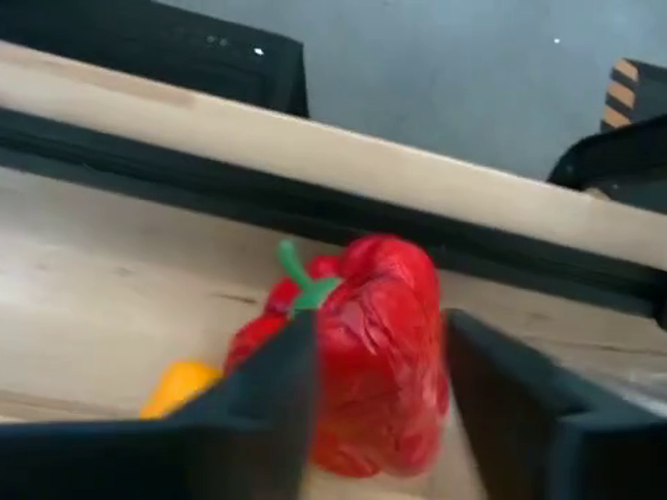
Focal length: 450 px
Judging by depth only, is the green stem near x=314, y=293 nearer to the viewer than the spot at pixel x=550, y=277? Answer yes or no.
Yes

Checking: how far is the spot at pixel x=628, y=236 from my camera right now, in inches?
7.0 inches

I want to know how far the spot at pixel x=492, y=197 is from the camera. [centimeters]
17.7 centimeters

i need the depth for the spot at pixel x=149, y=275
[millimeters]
181 millimeters

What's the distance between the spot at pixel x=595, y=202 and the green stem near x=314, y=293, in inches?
5.0 inches

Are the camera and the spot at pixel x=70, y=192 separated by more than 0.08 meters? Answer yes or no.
Yes

